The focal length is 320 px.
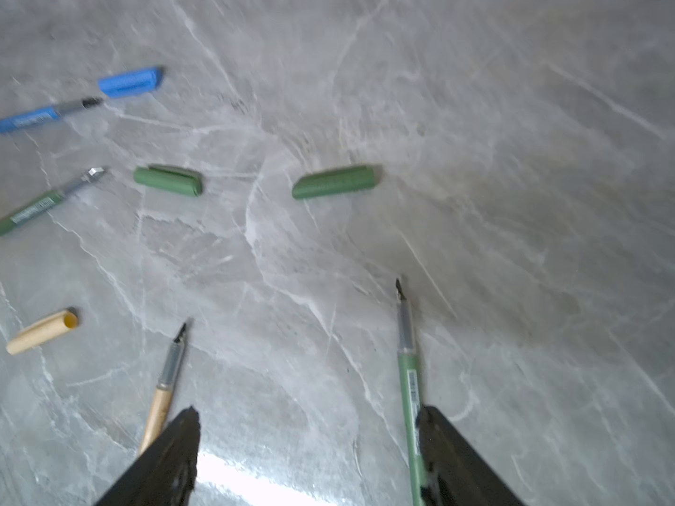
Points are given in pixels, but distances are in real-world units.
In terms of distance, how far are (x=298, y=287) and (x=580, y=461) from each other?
0.18 metres

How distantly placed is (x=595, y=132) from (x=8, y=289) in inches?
18.22

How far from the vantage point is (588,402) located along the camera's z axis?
19.4cm

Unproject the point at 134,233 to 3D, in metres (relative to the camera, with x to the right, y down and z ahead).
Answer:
(-0.167, -0.015, 0.244)

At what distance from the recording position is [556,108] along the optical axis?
0.733 ft

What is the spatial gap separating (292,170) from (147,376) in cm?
18.0

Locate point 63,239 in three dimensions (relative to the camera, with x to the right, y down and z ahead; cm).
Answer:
(-23.8, -1.1, 25.1)

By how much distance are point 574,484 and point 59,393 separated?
1.141ft

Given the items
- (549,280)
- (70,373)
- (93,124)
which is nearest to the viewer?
(549,280)

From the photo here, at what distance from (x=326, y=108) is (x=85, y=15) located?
0.28 metres

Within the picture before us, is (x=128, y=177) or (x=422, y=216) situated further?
(x=128, y=177)

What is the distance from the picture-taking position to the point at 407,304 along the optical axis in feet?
0.68

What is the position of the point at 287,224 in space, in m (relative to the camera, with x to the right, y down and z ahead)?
(-0.038, -0.020, 0.231)

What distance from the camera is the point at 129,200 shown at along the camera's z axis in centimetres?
24.9

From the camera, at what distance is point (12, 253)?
255 millimetres

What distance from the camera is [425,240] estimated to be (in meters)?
0.22

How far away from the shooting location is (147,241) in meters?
0.24

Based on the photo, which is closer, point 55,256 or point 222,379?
point 222,379

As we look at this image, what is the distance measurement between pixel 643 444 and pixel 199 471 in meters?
0.23

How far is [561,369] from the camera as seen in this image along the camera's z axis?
19.8 cm

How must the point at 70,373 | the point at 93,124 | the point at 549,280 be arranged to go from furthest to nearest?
the point at 93,124 > the point at 70,373 > the point at 549,280

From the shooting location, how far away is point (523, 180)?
218mm
